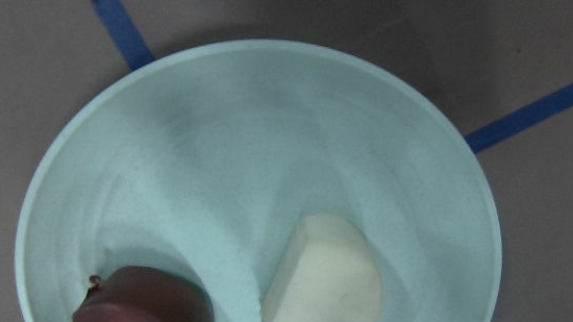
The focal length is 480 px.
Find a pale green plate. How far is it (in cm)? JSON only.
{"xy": [187, 173], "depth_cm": 20.4}
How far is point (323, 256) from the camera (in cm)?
18.5
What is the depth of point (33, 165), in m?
0.201
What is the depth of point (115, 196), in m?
0.203
